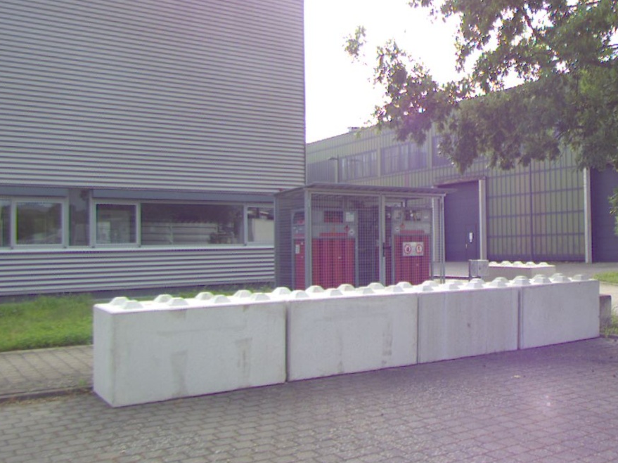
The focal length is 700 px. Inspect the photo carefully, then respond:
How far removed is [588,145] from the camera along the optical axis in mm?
8421

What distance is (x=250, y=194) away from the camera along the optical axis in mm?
18875

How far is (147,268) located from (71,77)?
4.50 m

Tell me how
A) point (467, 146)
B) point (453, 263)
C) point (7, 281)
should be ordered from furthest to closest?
point (453, 263)
point (7, 281)
point (467, 146)

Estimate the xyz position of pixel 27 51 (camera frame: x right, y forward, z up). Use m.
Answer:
(-5.99, 16.62, 3.78)

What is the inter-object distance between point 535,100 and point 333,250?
202 inches

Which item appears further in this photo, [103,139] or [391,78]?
[103,139]

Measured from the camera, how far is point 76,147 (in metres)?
17.0

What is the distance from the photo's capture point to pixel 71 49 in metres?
17.1

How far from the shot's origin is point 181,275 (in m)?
18.1

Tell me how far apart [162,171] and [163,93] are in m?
1.85

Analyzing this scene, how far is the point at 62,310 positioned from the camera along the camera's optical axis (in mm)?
12941

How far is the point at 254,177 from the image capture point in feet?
62.5

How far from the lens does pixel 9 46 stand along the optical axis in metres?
16.5

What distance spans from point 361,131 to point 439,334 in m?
3.72

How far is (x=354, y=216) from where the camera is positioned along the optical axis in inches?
505

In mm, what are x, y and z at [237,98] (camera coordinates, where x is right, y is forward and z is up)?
(-1761, 18890, 3339)

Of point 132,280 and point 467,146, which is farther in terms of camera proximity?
point 132,280

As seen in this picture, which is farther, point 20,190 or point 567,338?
point 20,190

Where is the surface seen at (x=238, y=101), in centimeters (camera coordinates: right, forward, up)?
(-175, 1888, 328)

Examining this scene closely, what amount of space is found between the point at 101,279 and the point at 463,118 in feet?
33.9

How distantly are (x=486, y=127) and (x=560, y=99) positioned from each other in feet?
8.50

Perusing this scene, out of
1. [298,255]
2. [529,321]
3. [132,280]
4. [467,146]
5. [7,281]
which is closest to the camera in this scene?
[529,321]
